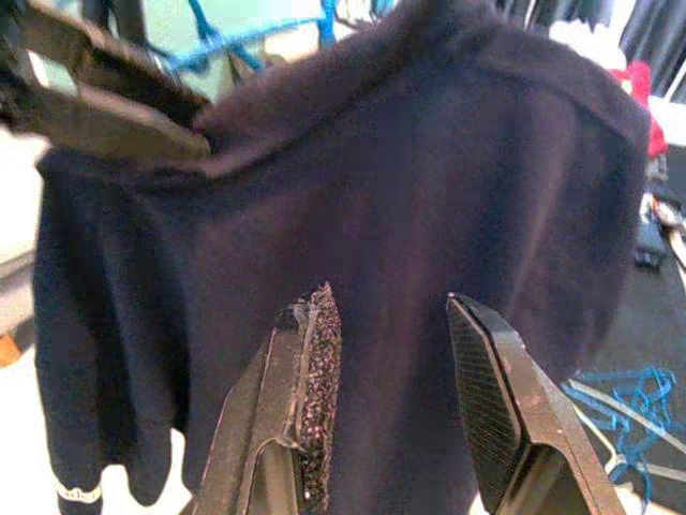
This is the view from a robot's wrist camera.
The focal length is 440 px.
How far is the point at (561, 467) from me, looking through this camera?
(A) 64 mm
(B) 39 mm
A
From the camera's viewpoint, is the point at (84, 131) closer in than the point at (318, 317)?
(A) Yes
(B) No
B
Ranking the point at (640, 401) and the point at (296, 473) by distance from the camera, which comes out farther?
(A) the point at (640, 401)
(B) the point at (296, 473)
A
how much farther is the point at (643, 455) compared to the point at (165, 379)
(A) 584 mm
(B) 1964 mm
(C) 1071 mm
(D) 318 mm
A
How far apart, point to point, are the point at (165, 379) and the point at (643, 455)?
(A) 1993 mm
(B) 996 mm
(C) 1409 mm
B
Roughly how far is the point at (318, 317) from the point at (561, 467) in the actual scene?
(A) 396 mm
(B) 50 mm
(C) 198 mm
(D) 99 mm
B
